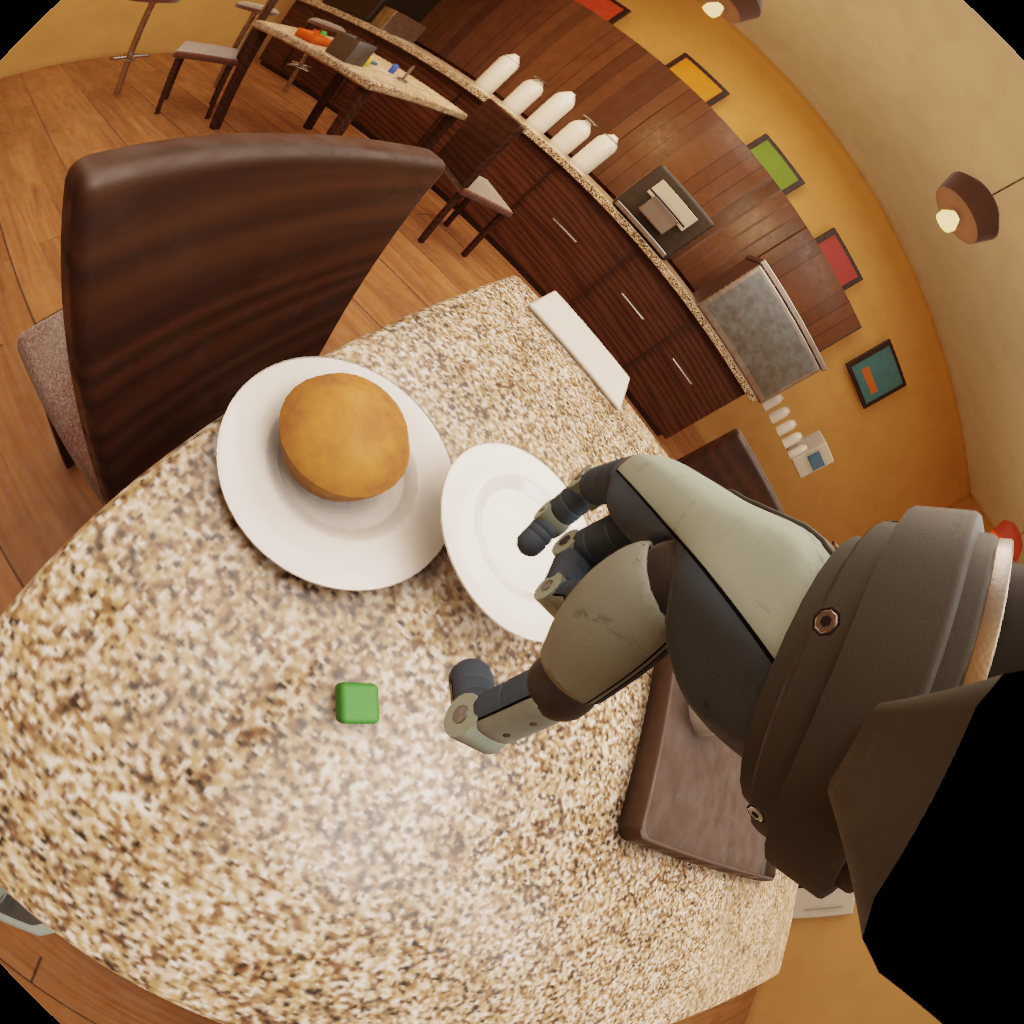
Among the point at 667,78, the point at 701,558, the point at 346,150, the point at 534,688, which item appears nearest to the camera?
the point at 701,558

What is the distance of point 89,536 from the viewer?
0.157 m

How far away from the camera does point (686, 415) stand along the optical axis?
119.26 inches

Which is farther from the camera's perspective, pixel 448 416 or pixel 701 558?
pixel 448 416

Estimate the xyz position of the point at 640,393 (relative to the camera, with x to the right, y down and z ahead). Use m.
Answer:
(1.020, -0.941, 3.068)

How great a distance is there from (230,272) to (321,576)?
29.0 centimetres

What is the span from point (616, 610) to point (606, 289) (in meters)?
3.126

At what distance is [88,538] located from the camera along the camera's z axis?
15.6cm

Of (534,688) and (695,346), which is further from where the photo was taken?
(695,346)

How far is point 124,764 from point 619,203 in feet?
10.223

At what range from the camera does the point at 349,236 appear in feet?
1.251

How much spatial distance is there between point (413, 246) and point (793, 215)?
342.1 cm

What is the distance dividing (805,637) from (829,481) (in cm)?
560.8

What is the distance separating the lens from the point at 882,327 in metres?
2.757

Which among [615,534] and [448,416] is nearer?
[615,534]

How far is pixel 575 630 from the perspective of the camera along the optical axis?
0.272 ft

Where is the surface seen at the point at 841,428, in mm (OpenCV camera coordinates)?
(3806, -964, 3620)

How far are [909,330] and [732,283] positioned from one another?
9.185 ft

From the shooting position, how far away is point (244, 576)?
0.228m

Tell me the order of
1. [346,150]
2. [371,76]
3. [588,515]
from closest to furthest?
[346,150] → [588,515] → [371,76]

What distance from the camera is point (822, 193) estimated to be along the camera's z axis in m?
2.268

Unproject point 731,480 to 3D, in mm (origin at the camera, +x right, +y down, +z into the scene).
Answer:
(570, -82, 963)

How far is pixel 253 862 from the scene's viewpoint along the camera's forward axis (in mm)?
147
